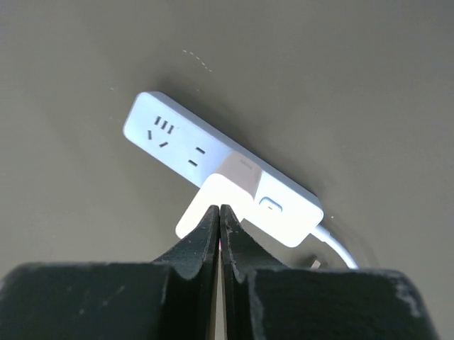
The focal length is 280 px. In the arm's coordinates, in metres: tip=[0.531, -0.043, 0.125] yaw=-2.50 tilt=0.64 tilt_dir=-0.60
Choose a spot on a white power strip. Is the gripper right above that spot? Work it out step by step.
White power strip: at (166, 130)
Where the gripper would land: (226, 199)
Gap right in the image ≈ -0.062 m
Gap up in the image ≈ 0.032 m
Image right, in the arm's axes = (cos(yaw), sin(yaw)) = (cos(-2.50), sin(-2.50)) = (-0.801, -0.598)
Image up, in the arm's axes = (-sin(yaw), cos(yaw)) = (0.598, -0.801)
Move = gap right × image right + gap up × image up = -0.062 × (-0.801, -0.598) + 0.032 × (0.598, -0.801) = (0.069, 0.011) m
Goal = tip + move = (0.531, -0.043) + (0.069, 0.011) = (0.600, -0.032) m
Length of the move = √(0.069² + 0.011²) = 0.070 m
Lined up (within 0.02 m)? 0.070 ≥ 0.02, so no
